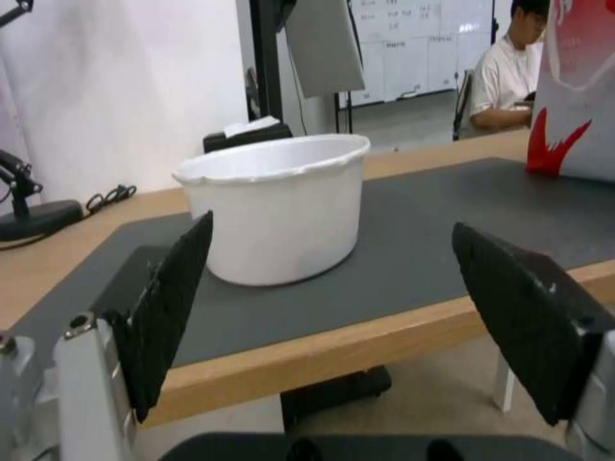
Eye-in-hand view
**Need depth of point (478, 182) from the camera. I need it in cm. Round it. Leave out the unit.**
55

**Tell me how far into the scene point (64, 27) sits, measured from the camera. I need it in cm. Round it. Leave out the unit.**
70

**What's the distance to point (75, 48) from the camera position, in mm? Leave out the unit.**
713

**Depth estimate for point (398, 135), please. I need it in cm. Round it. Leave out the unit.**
319

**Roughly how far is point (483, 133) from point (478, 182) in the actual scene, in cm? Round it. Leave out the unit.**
167

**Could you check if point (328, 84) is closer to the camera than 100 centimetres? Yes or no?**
no

